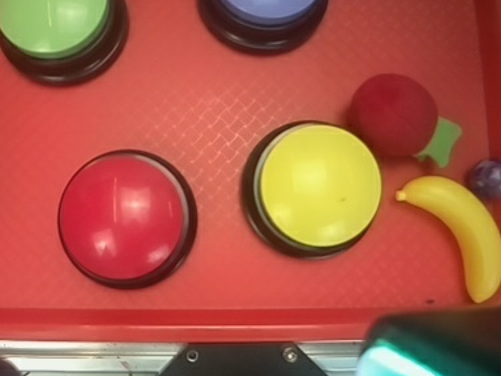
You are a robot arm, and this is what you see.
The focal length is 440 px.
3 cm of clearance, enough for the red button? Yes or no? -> no
